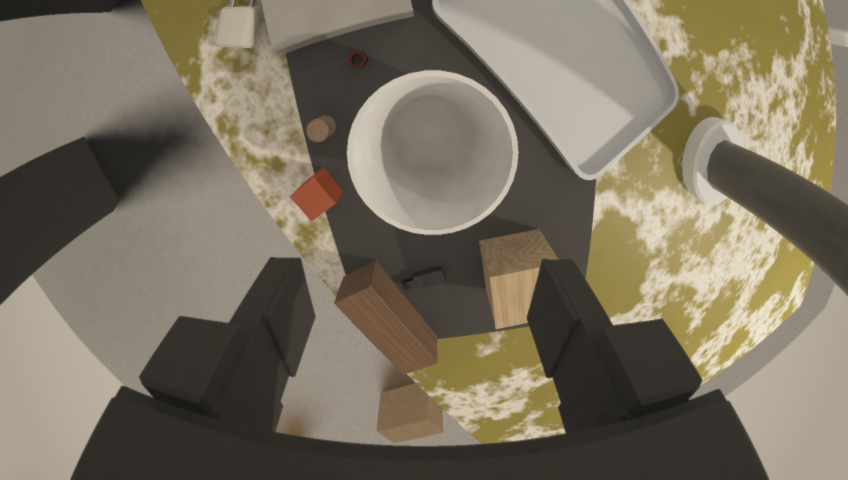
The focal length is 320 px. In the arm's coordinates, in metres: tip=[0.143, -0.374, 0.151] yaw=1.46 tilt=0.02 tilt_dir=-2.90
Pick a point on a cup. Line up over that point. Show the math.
Cup: at (432, 152)
Going straight down, the gripper lands at: (423, 154)
Gap right in the image ≈ 0.006 m
Gap up in the image ≈ 0.002 m
Image right, in the arm's axes = (cos(yaw), sin(yaw)) = (cos(1.46), sin(1.46)) = (0.111, 0.994)
Image up, in the arm's axes = (-sin(yaw), cos(yaw)) = (-0.994, 0.111)
Move = gap right × image right + gap up × image up = 0.006 × (0.111, 0.994) + 0.002 × (-0.994, 0.111) = (-0.001, 0.006) m
New position = tip + move = (0.143, -0.374) + (-0.001, 0.006) = (0.142, -0.368) m
Distance to move = √((-0.001)² + 0.006²) = 0.006 m
Lined up before moving (within 0.02 m)? 0.006 < 0.02, so yes
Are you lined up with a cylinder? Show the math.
Cylinder: at (321, 128)
Going straight down, the gripper lands at: (423, 154)
Gap right in the image ≈ -0.073 m
Gap up in the image ≈ 0.025 m
Image right, in the arm's axes = (cos(yaw), sin(yaw)) = (cos(1.46), sin(1.46)) = (0.111, 0.994)
Image up, in the arm's axes = (-sin(yaw), cos(yaw)) = (-0.994, 0.111)
Move = gap right × image right + gap up × image up = -0.073 × (0.111, 0.994) + 0.025 × (-0.994, 0.111) = (-0.033, -0.070) m
New position = tip + move = (0.143, -0.374) + (-0.033, -0.070) = (0.110, -0.444) m
Distance to move = √((-0.033)² + (-0.070)²) = 0.077 m
Lined up (within 0.02 m)? 0.077 ≥ 0.02, so no
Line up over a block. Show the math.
Block: at (317, 194)
Going straight down, the gripper lands at: (423, 154)
Gap right in the image ≈ -0.080 m
Gap up in the image ≈ -0.024 m
Image right, in the arm's axes = (cos(yaw), sin(yaw)) = (cos(1.46), sin(1.46)) = (0.111, 0.994)
Image up, in the arm's axes = (-sin(yaw), cos(yaw)) = (-0.994, 0.111)
Move = gap right × image right + gap up × image up = -0.080 × (0.111, 0.994) + (-0.024) × (-0.994, 0.111) = (0.015, -0.082) m
New position = tip + move = (0.143, -0.374) + (0.015, -0.082) = (0.158, -0.456) m
Distance to move = √(0.015² + (-0.082)²) = 0.083 m
Lined up before moving (within 0.02 m)? 0.083 ≥ 0.02, so no
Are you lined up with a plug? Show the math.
Plug: at (237, 26)
Going straight down, the gripper lands at: (423, 154)
Gap right in the image ≈ -0.140 m
Gap up in the image ≈ 0.113 m
Image right, in the arm's axes = (cos(yaw), sin(yaw)) = (cos(1.46), sin(1.46)) = (0.111, 0.994)
Image up, in the arm's axes = (-sin(yaw), cos(yaw)) = (-0.994, 0.111)
Move = gap right × image right + gap up × image up = -0.140 × (0.111, 0.994) + 0.113 × (-0.994, 0.111) = (-0.128, -0.127) m
New position = tip + move = (0.143, -0.374) + (-0.128, -0.127) = (0.015, -0.501) m
Distance to move = √((-0.128)² + (-0.127)²) = 0.180 m
Lined up (within 0.02 m)? 0.180 ≥ 0.02, so no
